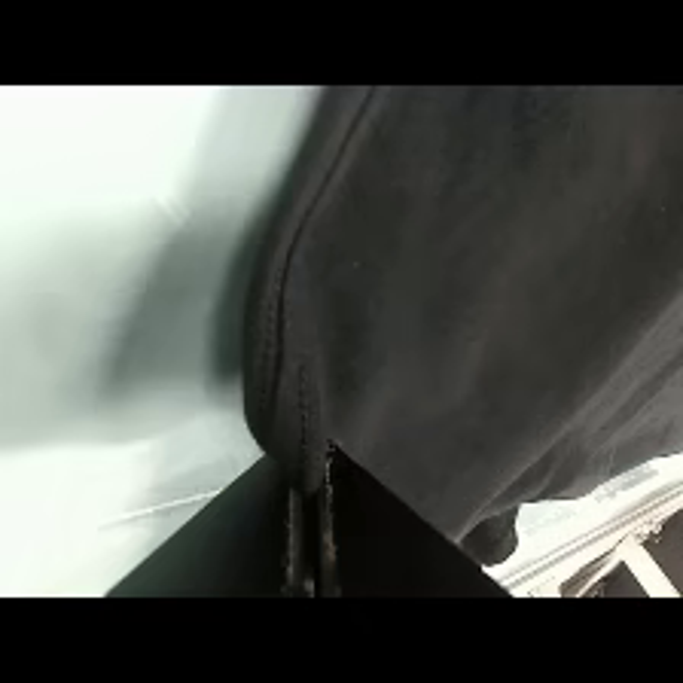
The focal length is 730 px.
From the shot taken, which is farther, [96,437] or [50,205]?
[96,437]

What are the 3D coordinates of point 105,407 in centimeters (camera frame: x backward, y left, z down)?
(-14.2, 4.1, 1.0)

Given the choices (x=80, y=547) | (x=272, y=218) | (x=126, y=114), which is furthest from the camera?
(x=80, y=547)

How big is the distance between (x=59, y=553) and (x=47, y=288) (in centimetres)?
7.7

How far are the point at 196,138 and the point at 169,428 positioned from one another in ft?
0.22

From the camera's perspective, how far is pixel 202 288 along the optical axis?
135 millimetres

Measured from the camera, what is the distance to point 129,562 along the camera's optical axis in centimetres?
18.5

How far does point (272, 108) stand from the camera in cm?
11.8

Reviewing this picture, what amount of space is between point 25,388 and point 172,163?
0.05 m

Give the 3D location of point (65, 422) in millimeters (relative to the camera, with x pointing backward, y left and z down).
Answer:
(-139, 48, 13)

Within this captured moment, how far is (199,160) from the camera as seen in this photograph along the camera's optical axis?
0.12m

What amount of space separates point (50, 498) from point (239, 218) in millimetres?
72

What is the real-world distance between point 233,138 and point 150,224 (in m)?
0.02

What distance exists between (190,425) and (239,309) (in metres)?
0.03

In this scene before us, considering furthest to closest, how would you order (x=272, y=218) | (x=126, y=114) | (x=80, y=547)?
(x=80, y=547), (x=272, y=218), (x=126, y=114)

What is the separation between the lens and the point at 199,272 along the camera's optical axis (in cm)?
13.2

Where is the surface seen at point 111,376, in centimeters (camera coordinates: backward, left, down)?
(-13.7, 3.9, 0.4)

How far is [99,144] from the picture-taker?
10.5 cm

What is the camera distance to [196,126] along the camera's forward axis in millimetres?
112

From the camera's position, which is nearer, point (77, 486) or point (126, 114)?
point (126, 114)

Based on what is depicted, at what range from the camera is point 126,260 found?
0.397ft

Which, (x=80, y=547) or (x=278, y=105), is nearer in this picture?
(x=278, y=105)

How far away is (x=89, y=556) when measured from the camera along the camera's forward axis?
0.17 meters
